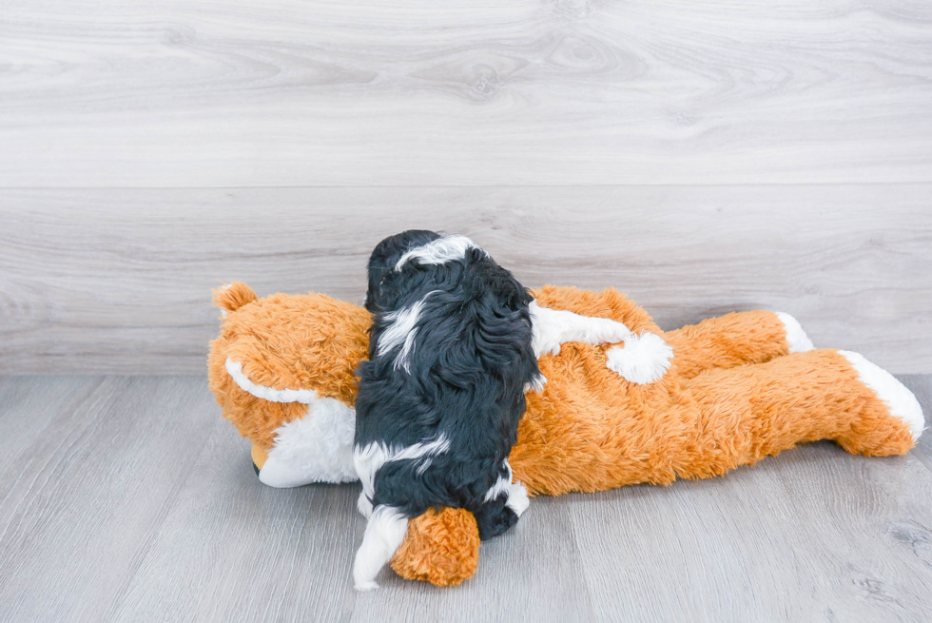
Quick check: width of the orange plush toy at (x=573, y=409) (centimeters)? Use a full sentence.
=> In reality, the orange plush toy at (x=573, y=409) is 20.2 centimetres wide.
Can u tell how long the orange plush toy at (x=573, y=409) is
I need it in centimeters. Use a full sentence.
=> Measured along its longest side, the orange plush toy at (x=573, y=409) is about 69.0 centimetres.
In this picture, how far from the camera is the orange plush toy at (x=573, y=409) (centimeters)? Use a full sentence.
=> In this image, the depth of the orange plush toy at (x=573, y=409) is roughly 85.8 centimetres.
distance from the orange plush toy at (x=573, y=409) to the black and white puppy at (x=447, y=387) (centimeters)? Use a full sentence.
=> From the orange plush toy at (x=573, y=409) to the black and white puppy at (x=447, y=387) it is 15.8 centimetres.
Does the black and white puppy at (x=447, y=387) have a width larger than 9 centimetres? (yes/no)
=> yes
